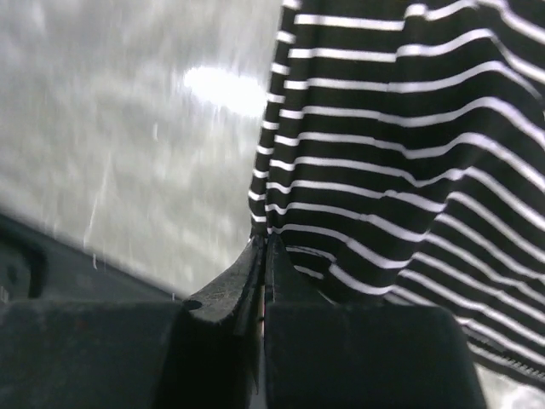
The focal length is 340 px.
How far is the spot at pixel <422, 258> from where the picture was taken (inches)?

5.6 inches

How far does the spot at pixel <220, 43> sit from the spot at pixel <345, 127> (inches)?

2.2 inches

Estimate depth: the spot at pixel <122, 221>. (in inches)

6.6 inches

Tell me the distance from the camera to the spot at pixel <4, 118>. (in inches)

6.0 inches

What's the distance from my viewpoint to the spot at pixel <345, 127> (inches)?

4.9 inches

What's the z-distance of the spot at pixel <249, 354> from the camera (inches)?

2.9 inches

